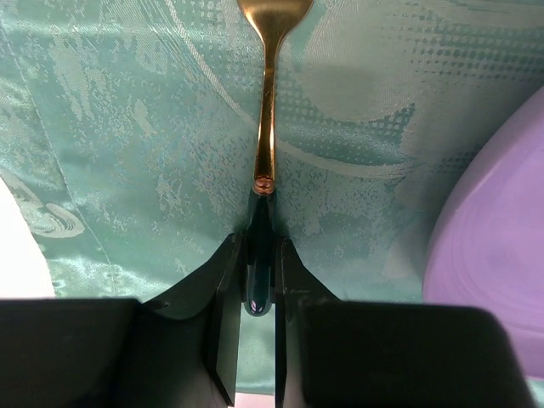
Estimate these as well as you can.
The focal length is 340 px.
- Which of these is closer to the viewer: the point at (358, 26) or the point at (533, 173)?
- The point at (358, 26)
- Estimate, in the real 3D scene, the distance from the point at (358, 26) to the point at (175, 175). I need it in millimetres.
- ~82 millimeters
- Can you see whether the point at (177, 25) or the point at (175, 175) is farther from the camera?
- The point at (175, 175)
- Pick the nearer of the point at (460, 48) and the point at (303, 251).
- The point at (460, 48)
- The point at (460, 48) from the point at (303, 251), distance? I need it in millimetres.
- ~95 millimeters
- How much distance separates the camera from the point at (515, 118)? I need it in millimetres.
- ~104 millimeters
